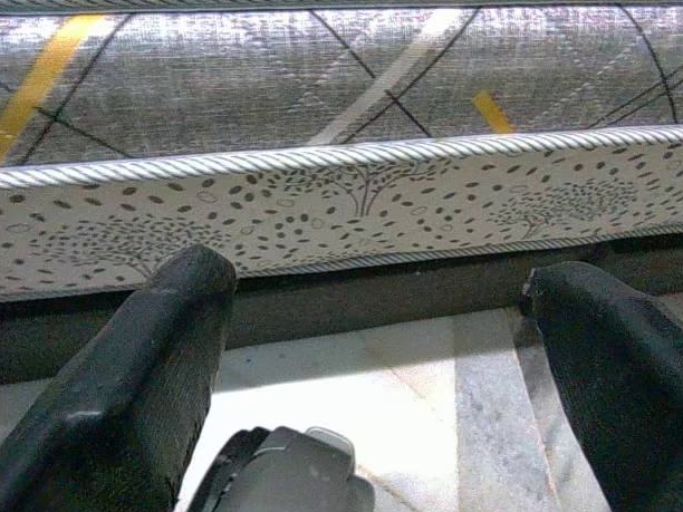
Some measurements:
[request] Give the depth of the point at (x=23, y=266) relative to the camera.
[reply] 27.7 centimetres
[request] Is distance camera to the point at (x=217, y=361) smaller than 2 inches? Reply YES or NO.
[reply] NO
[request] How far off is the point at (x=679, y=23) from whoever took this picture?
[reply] 22.4 centimetres
